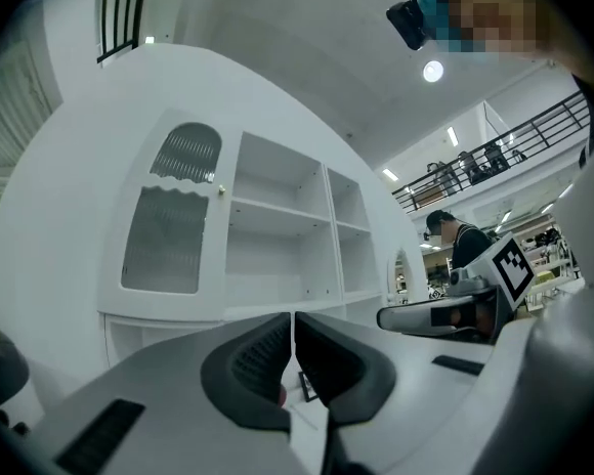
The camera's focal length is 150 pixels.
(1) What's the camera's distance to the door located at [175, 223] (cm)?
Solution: Roughly 32.4 cm.
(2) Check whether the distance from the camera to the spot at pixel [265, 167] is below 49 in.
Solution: yes
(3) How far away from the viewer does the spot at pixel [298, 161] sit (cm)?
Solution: About 71.0 cm from the camera.
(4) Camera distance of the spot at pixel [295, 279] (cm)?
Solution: Roughly 73.2 cm.
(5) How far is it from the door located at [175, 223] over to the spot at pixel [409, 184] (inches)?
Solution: Roughly 220.7 in in a straight line.
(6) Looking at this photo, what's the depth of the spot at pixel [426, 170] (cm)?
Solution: The camera is 410.8 cm from the spot at pixel [426, 170].
